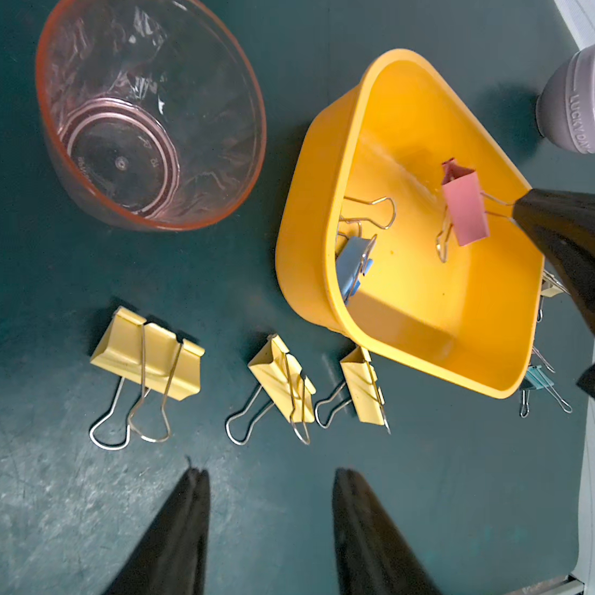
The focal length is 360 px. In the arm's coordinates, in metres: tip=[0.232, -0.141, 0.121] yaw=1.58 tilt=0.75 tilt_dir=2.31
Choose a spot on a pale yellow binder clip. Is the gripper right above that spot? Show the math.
Pale yellow binder clip: at (140, 351)
Where the gripper would land: (154, 395)
Error right in the image: about -0.008 m
Error up in the image: about 0.021 m
Image right, in the arm's axes = (cos(yaw), sin(yaw)) = (cos(1.58), sin(1.58)) = (-0.009, 1.000)
Image up, in the arm's axes = (-sin(yaw), cos(yaw)) = (-1.000, -0.009)
Move = error right * image right + error up * image up = -0.008 * (-0.009, 1.000) + 0.021 * (-1.000, -0.009) = (-0.021, -0.008) m
Goal = tip + move = (0.232, -0.141) + (-0.021, -0.008) = (0.211, -0.149) m
Distance to move = sqrt((-0.021)^2 + (-0.008)^2) = 0.022 m
Lined up (within 0.02 m)? 0.022 >= 0.02, so no
